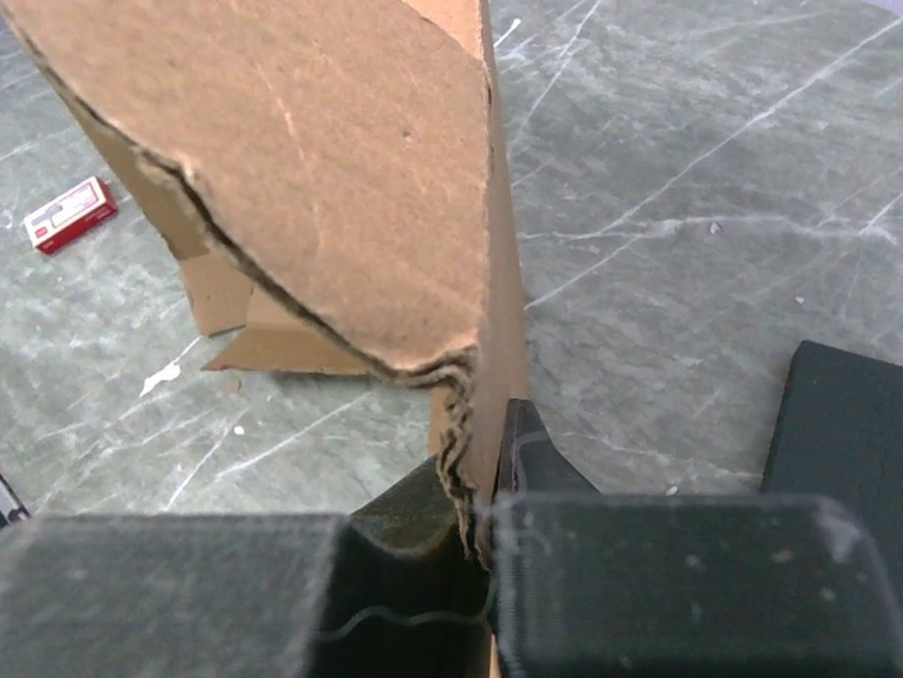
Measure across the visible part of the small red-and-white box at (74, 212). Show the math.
Physical size ≈ 7.5 cm
Edges: (31, 239), (109, 191)
Size in the image = √((109 − 31)² + (239 − 191)²) = 92 px
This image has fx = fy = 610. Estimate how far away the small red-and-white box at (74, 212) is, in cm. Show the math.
Depth = focal length × physical size / size in the image = 610 × 7.5 / 92 = 49.7 cm
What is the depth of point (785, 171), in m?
0.443
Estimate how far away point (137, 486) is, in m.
0.414
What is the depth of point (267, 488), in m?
0.399
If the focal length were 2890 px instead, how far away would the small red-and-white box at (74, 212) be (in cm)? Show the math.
Depth = focal length × physical size / size in the image = 2890 × 7.5 / 92 = 235.6 cm
